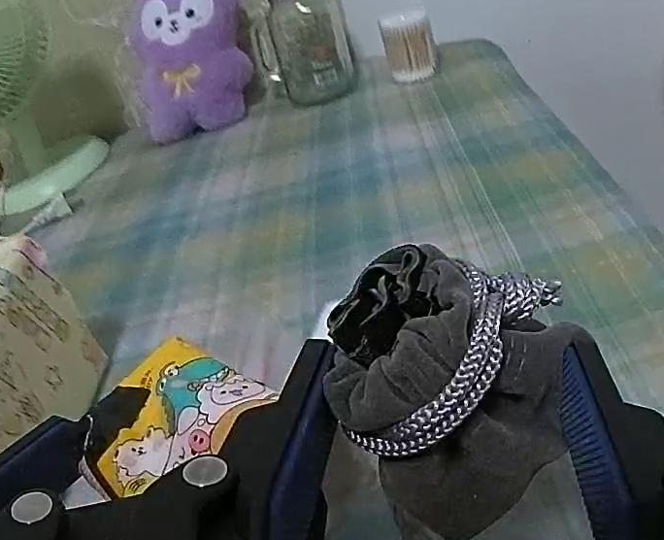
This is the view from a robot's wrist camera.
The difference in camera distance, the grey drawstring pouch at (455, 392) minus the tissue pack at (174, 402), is -48 millimeters.
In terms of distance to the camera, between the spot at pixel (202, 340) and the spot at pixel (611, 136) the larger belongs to the spot at pixel (611, 136).
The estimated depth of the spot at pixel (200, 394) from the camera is 147 millimeters.
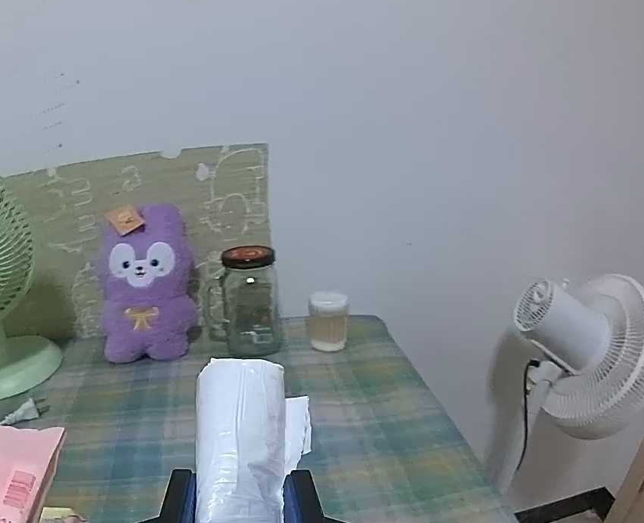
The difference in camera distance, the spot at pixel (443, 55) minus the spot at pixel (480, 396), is -203 millimeters.
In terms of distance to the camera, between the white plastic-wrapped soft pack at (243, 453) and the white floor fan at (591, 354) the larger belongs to the white floor fan.
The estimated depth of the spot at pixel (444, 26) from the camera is 674 millimeters.
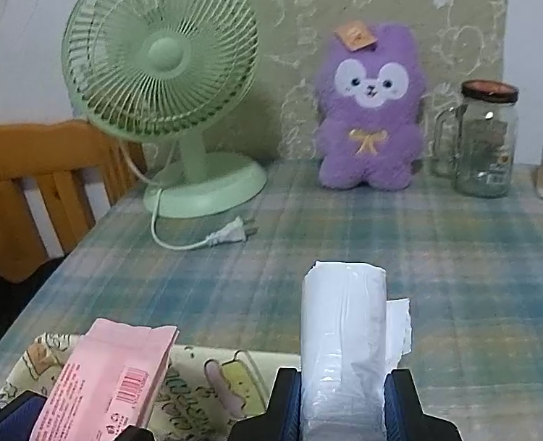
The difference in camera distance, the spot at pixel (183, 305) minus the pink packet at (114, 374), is 268 millimeters.
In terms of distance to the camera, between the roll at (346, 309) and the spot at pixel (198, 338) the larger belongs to the spot at pixel (198, 338).
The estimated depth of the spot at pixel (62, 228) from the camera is 808 millimeters.
